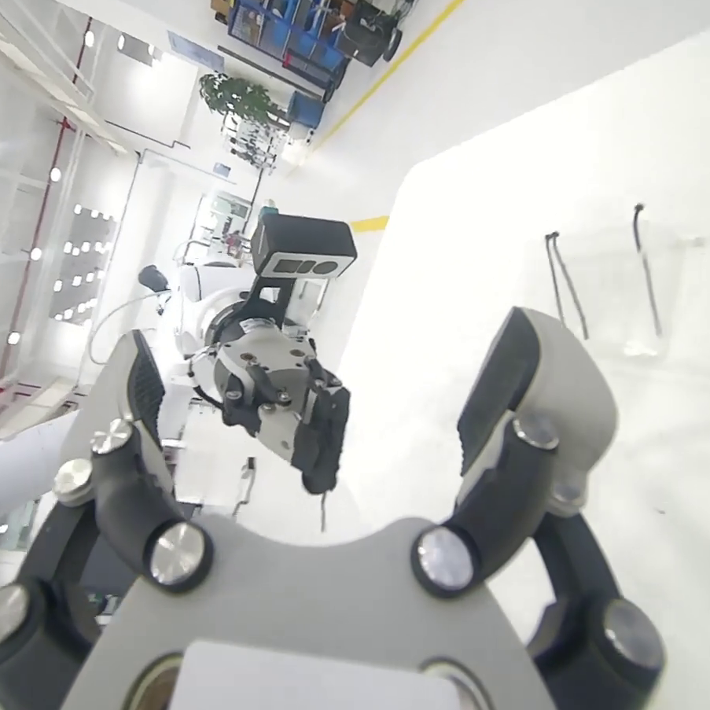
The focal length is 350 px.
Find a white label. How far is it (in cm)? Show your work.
Location: (233, 698)
Opposite edges: (174, 695), (456, 695)
Apparent size = 456 - 174 = 282 px
Actual size: about 3.6 cm
Depth = focal length * actual size / apparent size = 350 * 3.6 / 282 = 4.5 cm
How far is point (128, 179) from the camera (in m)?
6.56
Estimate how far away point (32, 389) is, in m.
6.20
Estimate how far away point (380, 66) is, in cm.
332.5
